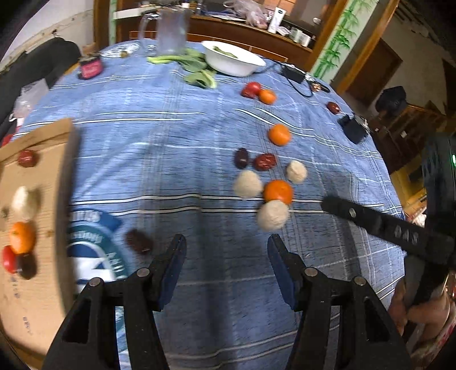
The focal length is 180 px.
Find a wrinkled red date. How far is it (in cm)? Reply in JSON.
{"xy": [265, 161], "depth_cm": 20.7}
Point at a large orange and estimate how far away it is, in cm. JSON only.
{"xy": [278, 191], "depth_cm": 17.9}
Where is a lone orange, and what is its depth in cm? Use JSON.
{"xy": [279, 134], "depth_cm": 23.6}
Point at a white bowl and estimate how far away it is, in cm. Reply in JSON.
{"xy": [233, 61], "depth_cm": 27.8}
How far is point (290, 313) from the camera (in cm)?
13.9
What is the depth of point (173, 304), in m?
0.123
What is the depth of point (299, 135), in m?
0.277
